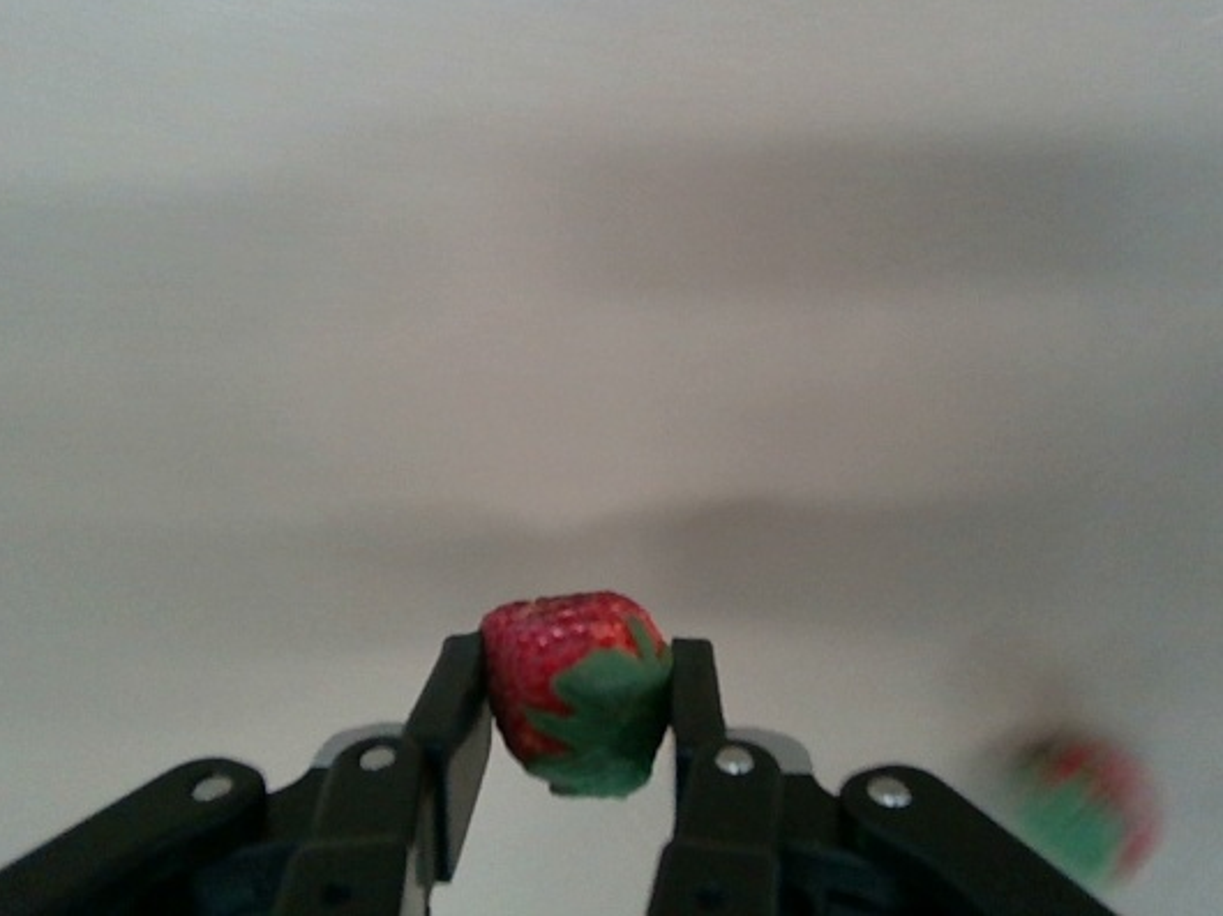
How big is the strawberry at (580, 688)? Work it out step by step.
Real size ≈ 3.1 cm
Endpoints: (570, 597), (593, 794)
Apparent size = sqrt((593 - 570)^2 + (794 - 597)^2) = 198 px
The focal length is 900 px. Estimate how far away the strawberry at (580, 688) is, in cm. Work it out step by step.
Depth = focal length * real size / apparent size = 900 * 3.1 / 198 = 14.1 cm
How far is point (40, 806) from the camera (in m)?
0.265
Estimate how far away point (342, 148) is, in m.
0.196
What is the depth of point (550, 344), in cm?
20.8
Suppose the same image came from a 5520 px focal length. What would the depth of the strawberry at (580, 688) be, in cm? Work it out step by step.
Depth = focal length * real size / apparent size = 5520 * 3.1 / 198 = 86.4 cm
